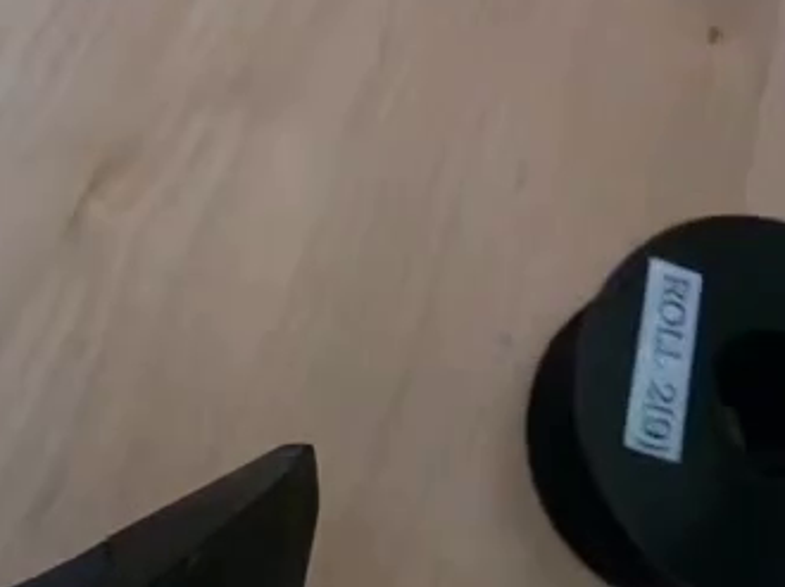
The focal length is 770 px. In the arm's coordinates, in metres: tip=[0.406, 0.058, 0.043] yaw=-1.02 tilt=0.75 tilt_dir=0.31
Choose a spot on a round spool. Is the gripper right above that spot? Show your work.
Round spool: at (738, 362)
Where the gripper would land: (508, 522)
Error right in the image ~ 0.034 m
Error up in the image ~ 0.024 m
Image right, in the arm's axes = (cos(yaw), sin(yaw)) = (cos(-1.02), sin(-1.02)) = (0.523, -0.852)
Image up, in the arm's axes = (-sin(yaw), cos(yaw)) = (0.852, 0.523)
Move = error right * image right + error up * image up = 0.034 * (0.523, -0.852) + 0.024 * (0.852, 0.523) = (0.038, -0.016) m
New position = tip + move = (0.406, 0.058) + (0.038, -0.016) = (0.444, 0.042) m
Distance to move = sqrt(0.038**2 + (-0.016)**2) = 0.041 m
Lined up (within 0.02 m)? 0.041 >= 0.02, so no
